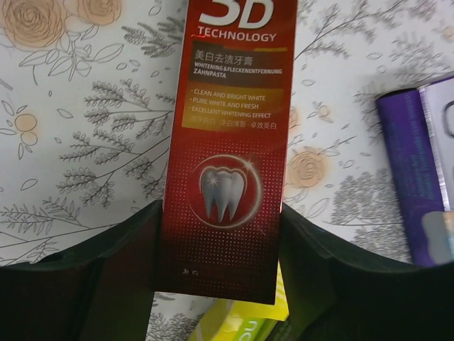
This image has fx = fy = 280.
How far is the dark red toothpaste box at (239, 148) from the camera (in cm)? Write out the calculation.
Physical size ≈ 5.5 cm
Edge pixels: (171, 143), (286, 152)
Size in the image = √((286 − 171)² + (152 − 143)²) = 115 px
Depth = focal length × physical size / size in the image = 280 × 5.5 / 115 = 13.4 cm
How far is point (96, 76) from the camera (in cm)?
17.7
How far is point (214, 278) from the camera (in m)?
0.125
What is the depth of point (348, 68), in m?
0.201
